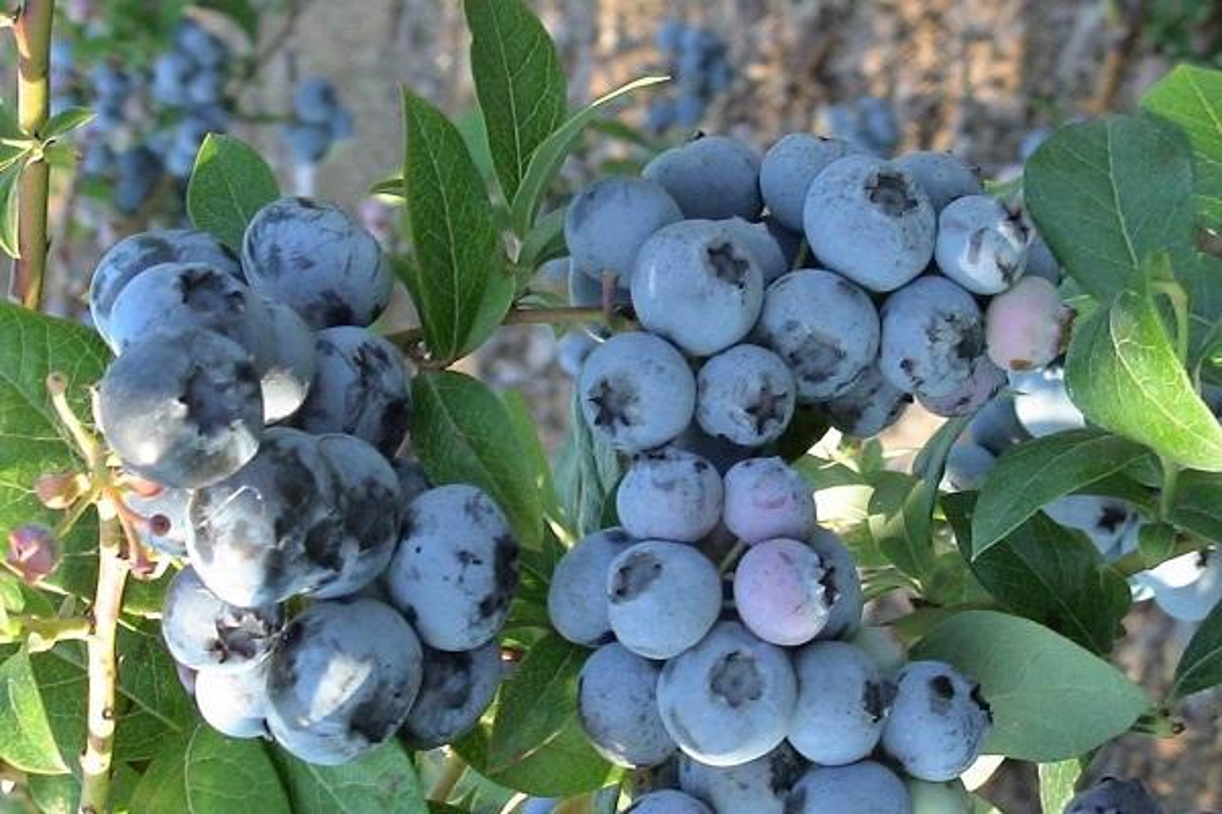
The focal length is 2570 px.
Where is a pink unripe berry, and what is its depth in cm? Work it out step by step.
Location: (783, 591)
Opposite edges: (762, 544), (805, 642)
Apparent size = √((805 − 762)² + (642 − 544)²) = 107 px
Physical size ≈ 1.1 cm
Depth = focal length × physical size ÷ apparent size = 2570 × 1.1 ÷ 107 = 26.4 cm
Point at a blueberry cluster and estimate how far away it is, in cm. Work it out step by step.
Location: (294, 487)
Opposite edges: (188, 230), (412, 743)
Apparent size = √((412 − 188)² + (743 − 230)²) = 560 px
Physical size ≈ 5.8 cm
Depth = focal length × physical size ÷ apparent size = 2570 × 5.8 ÷ 560 = 26.6 cm
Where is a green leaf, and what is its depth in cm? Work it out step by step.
Location: (451, 237)
Opposite edges: (426, 102), (469, 349)
Apparent size = √((469 − 426)² + (349 − 102)²) = 251 px
Physical size ≈ 3.0 cm
Depth = focal length × physical size ÷ apparent size = 2570 × 3.0 ÷ 251 = 30.7 cm
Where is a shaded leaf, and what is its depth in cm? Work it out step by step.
Location: (1035, 684)
Opposite edges: (933, 629), (1123, 731)
Apparent size = √((1123 − 933)² + (731 − 629)²) = 216 px
Physical size ≈ 2.5 cm
Depth = focal length × physical size ÷ apparent size = 2570 × 2.5 ÷ 216 = 29.7 cm
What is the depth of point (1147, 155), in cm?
31.1
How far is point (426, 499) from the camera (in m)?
0.274
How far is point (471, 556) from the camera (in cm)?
27.0
